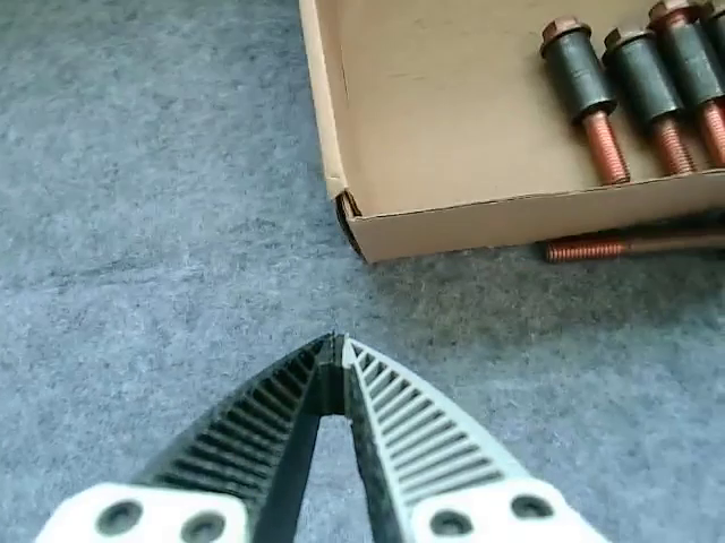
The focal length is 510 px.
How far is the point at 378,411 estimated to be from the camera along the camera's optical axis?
98 millimetres

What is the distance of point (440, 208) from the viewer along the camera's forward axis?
14.3 cm

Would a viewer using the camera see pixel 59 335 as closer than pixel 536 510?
No

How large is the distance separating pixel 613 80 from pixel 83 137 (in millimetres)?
230

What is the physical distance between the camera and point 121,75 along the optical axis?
240mm

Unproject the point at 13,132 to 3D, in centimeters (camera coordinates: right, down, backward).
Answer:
(-16.4, -6.5, -24.0)

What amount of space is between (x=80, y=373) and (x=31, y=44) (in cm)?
16.9

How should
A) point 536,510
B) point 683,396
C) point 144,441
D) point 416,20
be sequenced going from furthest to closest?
1. point 416,20
2. point 144,441
3. point 683,396
4. point 536,510

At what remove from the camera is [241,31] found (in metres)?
0.238

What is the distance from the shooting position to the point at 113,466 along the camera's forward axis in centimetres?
19.4

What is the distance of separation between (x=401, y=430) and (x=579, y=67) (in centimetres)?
16.5

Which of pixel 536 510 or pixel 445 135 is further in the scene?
pixel 445 135

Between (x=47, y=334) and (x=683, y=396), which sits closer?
(x=683, y=396)

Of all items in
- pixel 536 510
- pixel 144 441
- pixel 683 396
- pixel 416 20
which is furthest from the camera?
pixel 416 20

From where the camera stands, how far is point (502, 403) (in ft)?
0.593

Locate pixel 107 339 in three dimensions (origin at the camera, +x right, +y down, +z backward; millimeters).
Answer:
(-103, 28, -208)

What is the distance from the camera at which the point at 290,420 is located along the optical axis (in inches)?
3.87

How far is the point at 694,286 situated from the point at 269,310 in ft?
0.510

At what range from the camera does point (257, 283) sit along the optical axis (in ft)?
0.669

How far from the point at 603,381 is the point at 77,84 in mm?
261

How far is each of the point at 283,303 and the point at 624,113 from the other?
153mm

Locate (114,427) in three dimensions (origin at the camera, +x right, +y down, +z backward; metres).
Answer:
(-0.095, 0.060, -0.198)

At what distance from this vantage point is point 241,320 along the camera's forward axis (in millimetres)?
201
